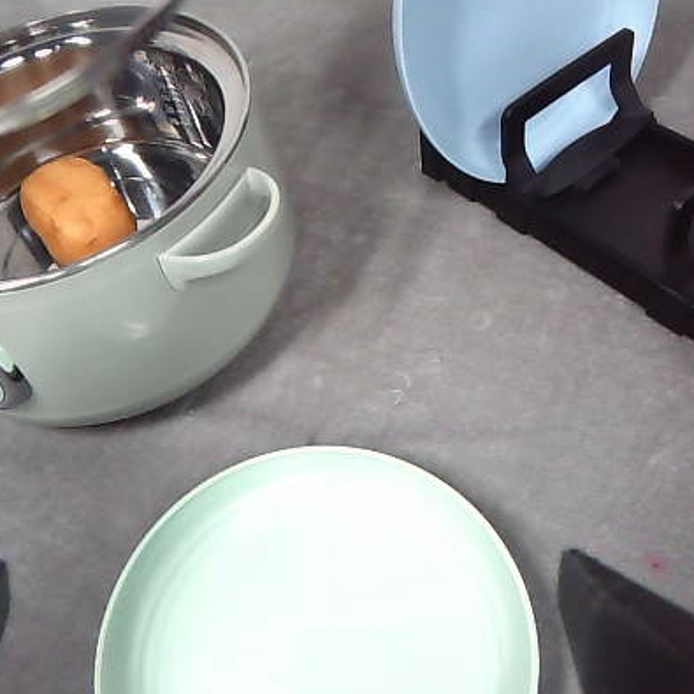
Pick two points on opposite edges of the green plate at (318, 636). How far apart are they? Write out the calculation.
True span ≈ 19.9 cm
Edge pixels: (101, 628), (536, 628)
Apparent span = 536 - 101 = 435 px
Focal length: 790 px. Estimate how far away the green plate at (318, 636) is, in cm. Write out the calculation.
Distance from the camera = focal length × true span / apparent span = 790 × 19.9 / 435 = 36.1 cm
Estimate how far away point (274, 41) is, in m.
0.69
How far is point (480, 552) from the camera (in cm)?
37.5
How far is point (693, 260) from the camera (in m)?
0.44
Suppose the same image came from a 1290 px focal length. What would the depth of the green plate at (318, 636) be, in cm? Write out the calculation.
Distance from the camera = focal length × true span / apparent span = 1290 × 19.9 / 435 = 59.0 cm
